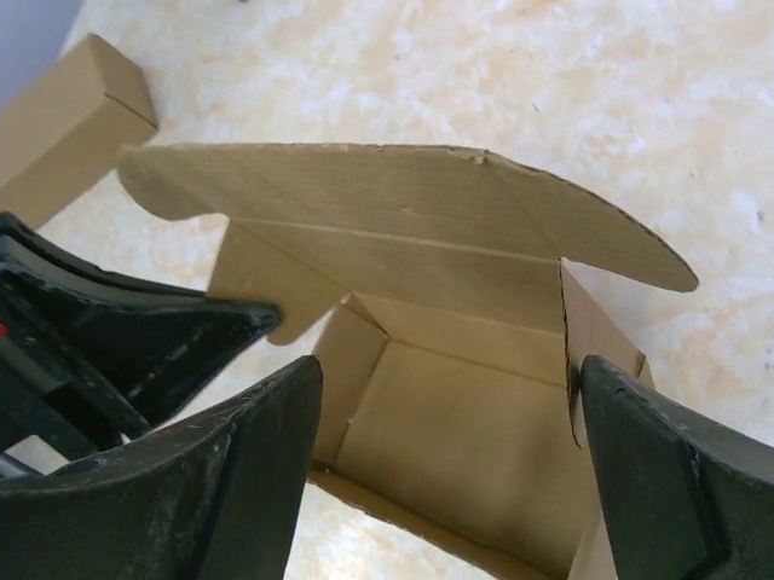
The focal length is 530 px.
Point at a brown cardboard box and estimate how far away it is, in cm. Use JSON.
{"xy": [42, 151], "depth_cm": 46.0}
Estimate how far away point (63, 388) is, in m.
0.203
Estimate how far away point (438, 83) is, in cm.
38.9
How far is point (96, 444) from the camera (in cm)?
21.1
